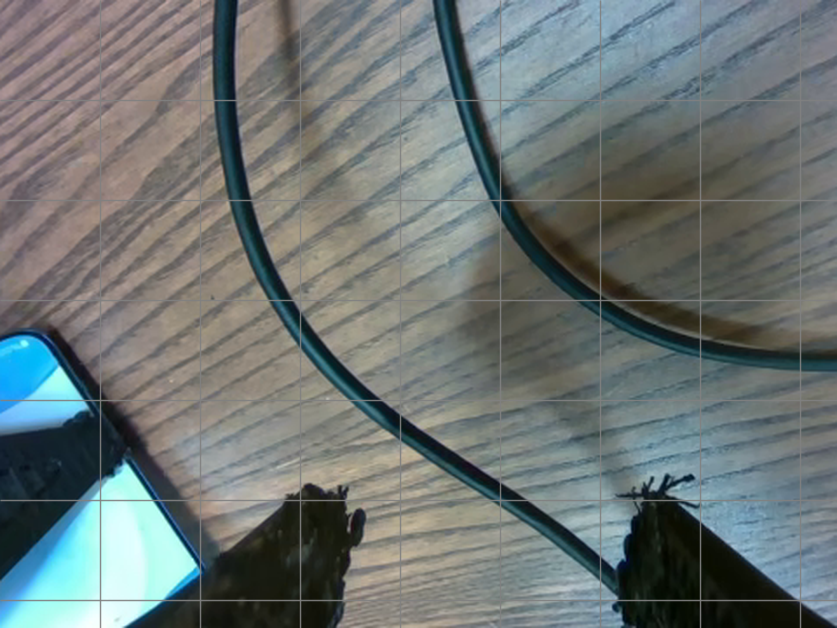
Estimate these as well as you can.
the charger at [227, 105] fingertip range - 118 millimeters
